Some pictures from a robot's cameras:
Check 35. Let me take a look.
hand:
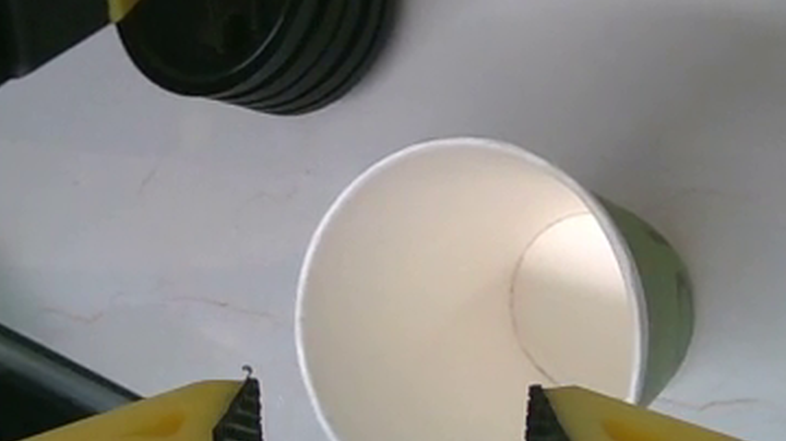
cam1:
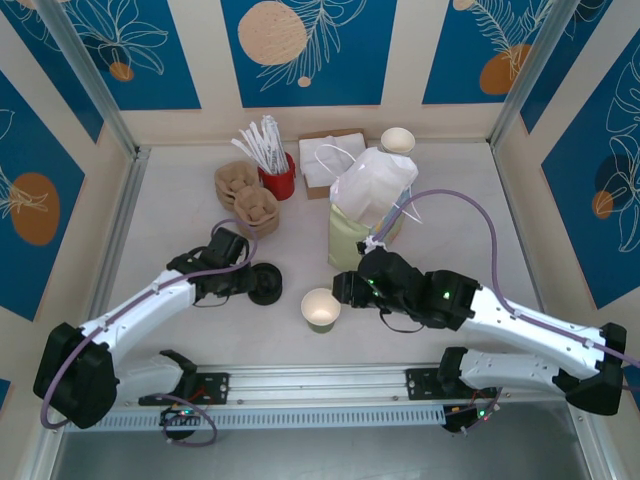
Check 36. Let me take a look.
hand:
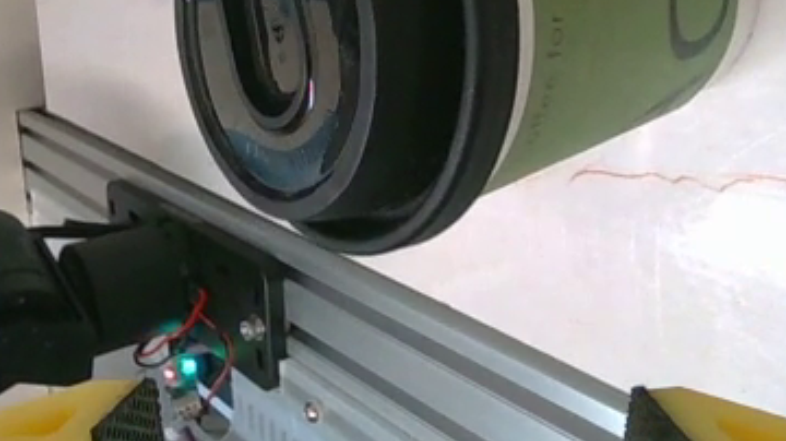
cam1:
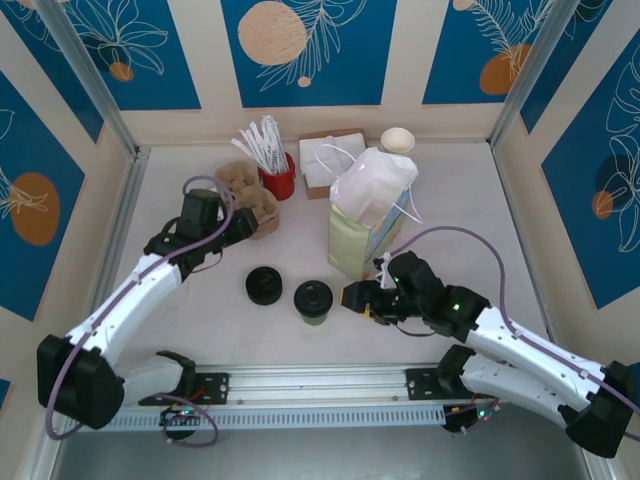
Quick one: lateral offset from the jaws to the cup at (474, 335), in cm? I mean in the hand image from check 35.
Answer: Right by 2.7 cm.
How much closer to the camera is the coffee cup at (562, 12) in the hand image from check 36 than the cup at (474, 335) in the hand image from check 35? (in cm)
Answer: 13.4 cm.
